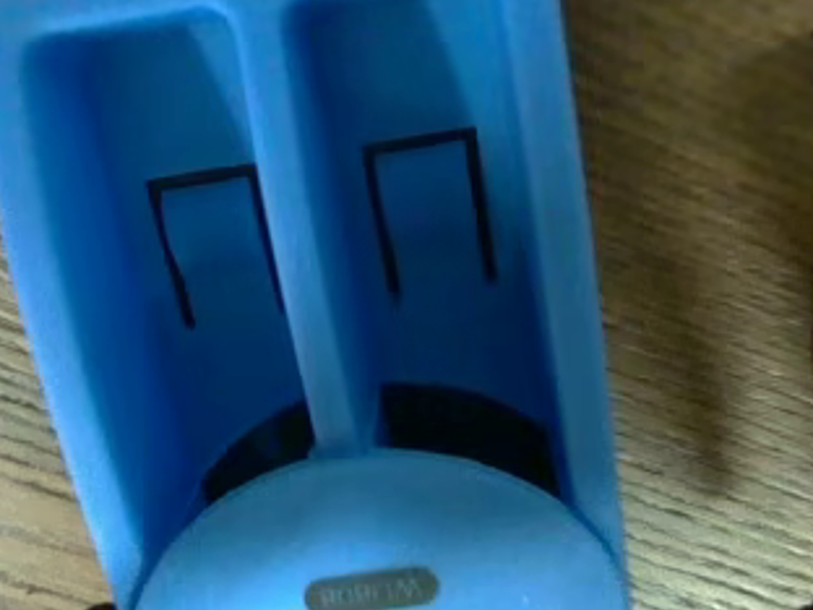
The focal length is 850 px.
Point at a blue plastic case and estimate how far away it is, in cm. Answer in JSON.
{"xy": [277, 110], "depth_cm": 7.4}
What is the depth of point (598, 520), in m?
0.081
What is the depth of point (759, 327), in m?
0.103
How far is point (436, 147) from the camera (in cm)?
8.4
